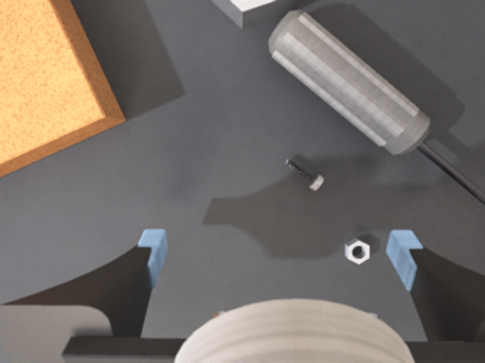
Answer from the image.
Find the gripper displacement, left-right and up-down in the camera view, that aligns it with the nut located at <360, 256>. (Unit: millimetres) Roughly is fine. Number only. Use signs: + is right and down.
(40, 18)
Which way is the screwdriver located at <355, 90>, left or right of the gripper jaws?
right
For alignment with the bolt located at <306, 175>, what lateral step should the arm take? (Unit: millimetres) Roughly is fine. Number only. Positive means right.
14
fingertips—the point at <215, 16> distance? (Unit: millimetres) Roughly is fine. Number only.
101
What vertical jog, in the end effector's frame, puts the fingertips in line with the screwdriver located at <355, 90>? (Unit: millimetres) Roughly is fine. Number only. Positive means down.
-56
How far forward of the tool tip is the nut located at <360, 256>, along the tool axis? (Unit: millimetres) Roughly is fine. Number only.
12
